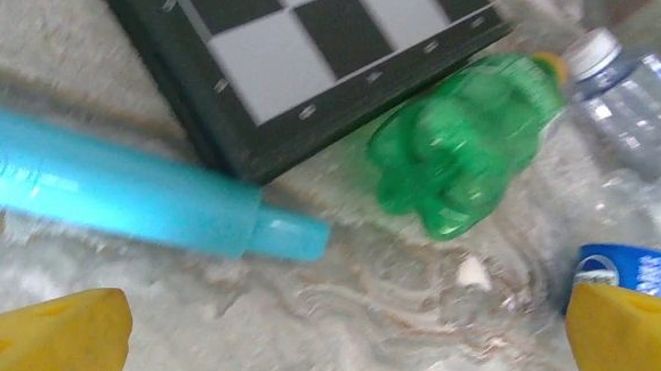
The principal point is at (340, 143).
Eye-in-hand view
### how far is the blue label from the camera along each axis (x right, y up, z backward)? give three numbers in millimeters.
(148, -62, -219)

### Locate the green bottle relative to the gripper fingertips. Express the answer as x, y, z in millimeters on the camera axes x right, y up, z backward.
(43, 32, -86)

